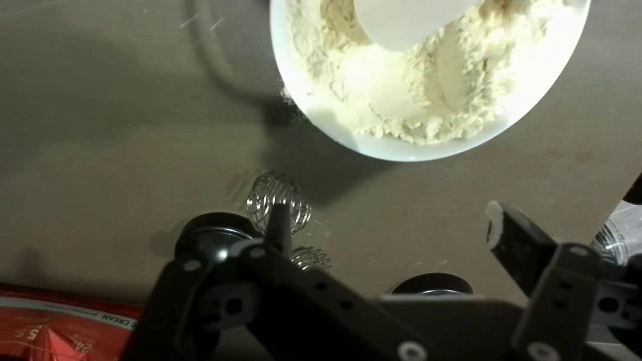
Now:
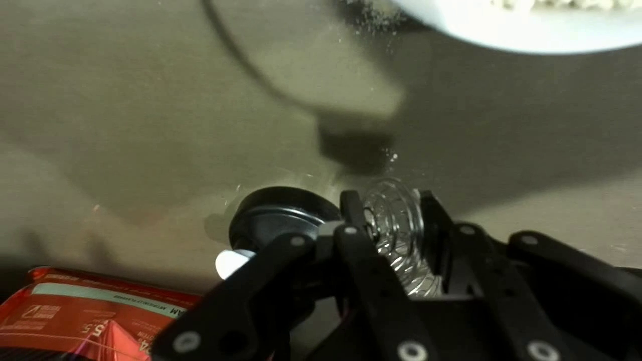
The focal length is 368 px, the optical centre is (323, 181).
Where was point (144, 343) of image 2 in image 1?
[80, 344]
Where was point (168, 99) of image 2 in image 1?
[145, 143]
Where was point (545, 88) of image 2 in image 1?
[394, 164]
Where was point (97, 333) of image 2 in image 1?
[32, 336]
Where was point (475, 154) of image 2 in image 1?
[356, 198]
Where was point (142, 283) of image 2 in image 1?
[68, 294]
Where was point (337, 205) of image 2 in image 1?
[262, 228]
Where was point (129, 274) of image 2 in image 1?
[57, 286]
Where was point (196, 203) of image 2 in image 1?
[146, 222]
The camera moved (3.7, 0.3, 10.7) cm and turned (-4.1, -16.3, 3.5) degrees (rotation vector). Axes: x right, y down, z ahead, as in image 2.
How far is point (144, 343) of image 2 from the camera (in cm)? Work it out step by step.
Match in image 1: (80, 344)
Lens distortion: small
With the camera's turn undone = (80, 344) rotated by (4.1, 16.3, -3.5) degrees = (221, 305)
Shift in x = 221 - 144 = 77 px
Pixels from centre = 221 - 323 = -102 px
Depth = (focal length * move right - pixels from centre * move ahead) / shift = (368 * 3.7 - (-102) * 10.7) / 77 = (1361.6 - (-1091.4)) / 77 = 2453 / 77 = 31.9 cm
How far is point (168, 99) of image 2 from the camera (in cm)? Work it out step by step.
Match in image 1: (145, 143)
Lens distortion: small
With the camera's turn undone = (145, 143) rotated by (4.1, 16.3, -3.5) degrees = (258, 128)
Shift in x = 258 - 168 = 90 px
Pixels from centre = 258 - 323 = -65 px
Depth = (focal length * move right - pixels from centre * move ahead) / shift = (368 * 3.7 - (-65) * 10.7) / 90 = (1361.6 - (-695.5)) / 90 = 2057.1 / 90 = 22.9 cm
